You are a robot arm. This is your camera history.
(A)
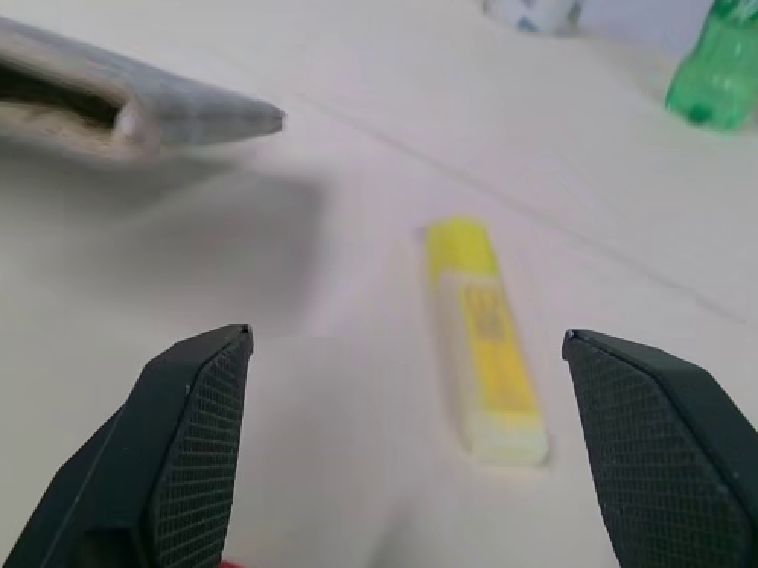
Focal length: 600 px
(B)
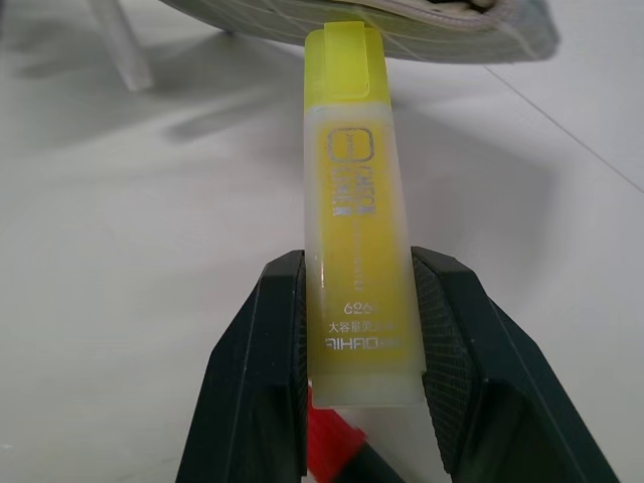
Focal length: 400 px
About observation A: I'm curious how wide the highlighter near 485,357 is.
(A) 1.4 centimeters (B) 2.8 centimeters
B
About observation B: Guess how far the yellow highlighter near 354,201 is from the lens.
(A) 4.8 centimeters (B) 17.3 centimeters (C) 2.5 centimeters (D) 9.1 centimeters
D
